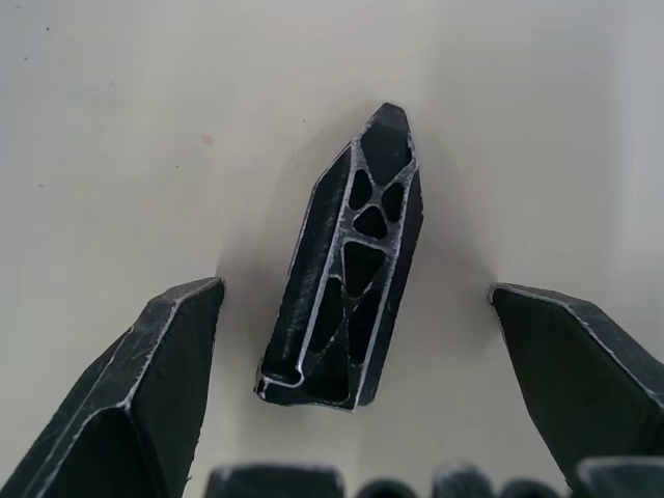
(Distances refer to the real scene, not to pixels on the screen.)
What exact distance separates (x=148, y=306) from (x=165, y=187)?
40 millimetres

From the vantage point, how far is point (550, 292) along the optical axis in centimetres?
8.7

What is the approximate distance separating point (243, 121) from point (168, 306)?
0.05 m

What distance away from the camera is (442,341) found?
0.10 m

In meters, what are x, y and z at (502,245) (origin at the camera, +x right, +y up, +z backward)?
(0.042, 0.001, -0.102)

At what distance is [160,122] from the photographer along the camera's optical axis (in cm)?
10.5

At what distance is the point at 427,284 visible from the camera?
3.99 inches

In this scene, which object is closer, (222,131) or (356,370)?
(356,370)

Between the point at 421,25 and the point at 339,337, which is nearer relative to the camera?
the point at 339,337

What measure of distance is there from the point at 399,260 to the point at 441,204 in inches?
1.09

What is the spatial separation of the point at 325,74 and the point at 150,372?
0.08 metres

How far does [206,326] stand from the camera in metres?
0.09

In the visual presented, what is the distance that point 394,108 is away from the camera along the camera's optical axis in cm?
9.0

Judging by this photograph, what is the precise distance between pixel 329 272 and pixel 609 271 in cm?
7.4

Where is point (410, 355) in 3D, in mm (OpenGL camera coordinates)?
(18, -26, -99)

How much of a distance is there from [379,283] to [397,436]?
0.133 feet

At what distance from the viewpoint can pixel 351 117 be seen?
0.342 ft

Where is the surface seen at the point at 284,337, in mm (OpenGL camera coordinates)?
(-10, -17, -79)

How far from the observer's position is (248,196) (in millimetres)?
103

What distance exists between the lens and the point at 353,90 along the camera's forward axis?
0.10 m

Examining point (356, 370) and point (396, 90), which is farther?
point (396, 90)
